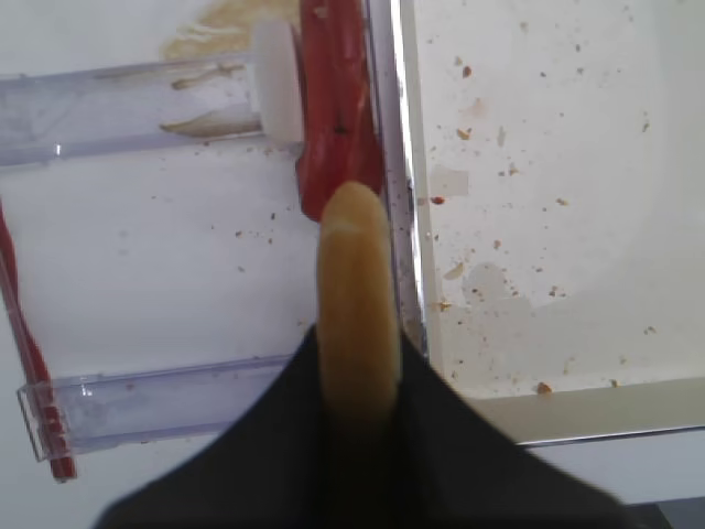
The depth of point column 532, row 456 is 2.6 inches.
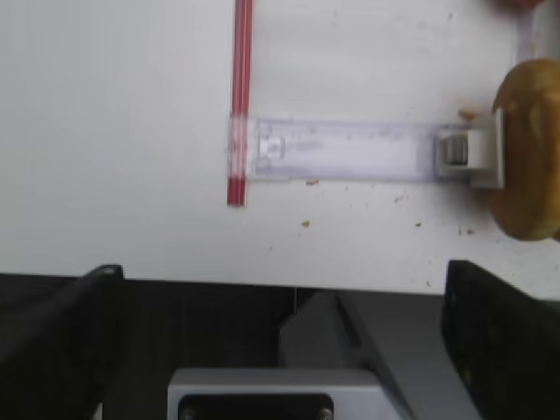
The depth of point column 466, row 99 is 10.4 inches.
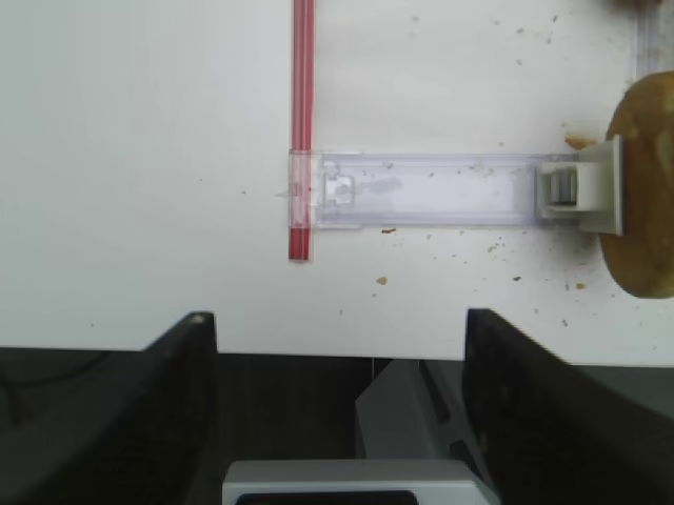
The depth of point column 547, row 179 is 9.6 inches.
